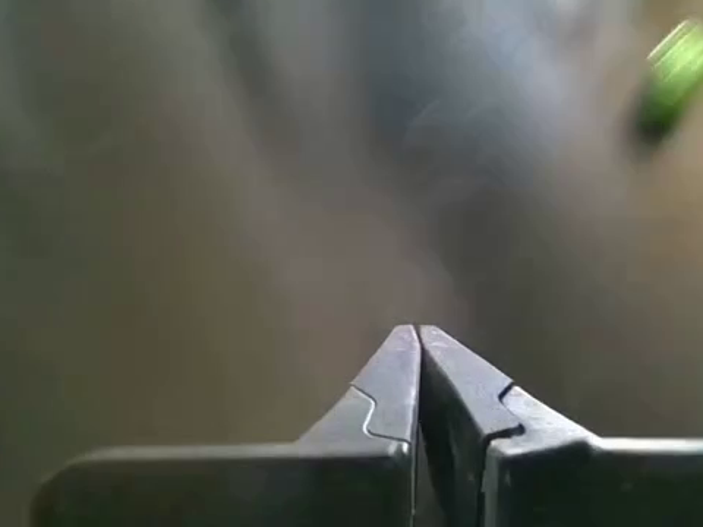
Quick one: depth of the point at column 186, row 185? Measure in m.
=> 0.218
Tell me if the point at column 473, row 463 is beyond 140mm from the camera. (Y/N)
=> N
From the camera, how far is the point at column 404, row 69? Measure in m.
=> 0.240
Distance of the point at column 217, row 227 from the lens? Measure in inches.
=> 8.0
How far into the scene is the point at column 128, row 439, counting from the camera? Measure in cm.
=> 16.1
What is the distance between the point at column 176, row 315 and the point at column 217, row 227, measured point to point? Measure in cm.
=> 4.1
